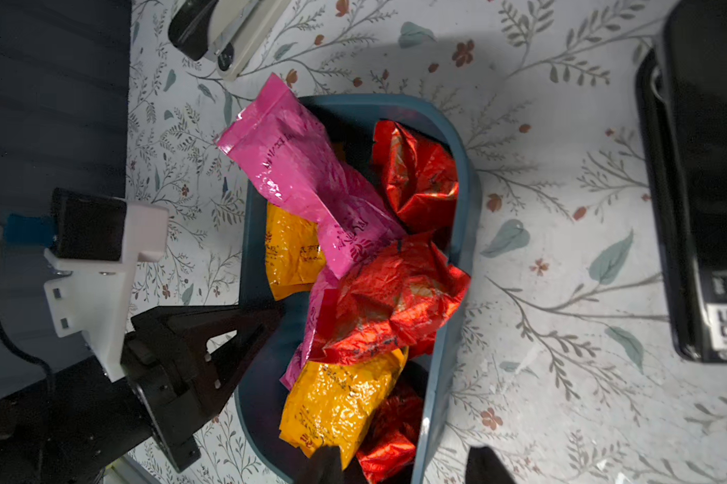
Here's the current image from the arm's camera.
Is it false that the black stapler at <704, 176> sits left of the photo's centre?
yes

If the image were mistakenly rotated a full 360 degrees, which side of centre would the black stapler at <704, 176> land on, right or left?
right

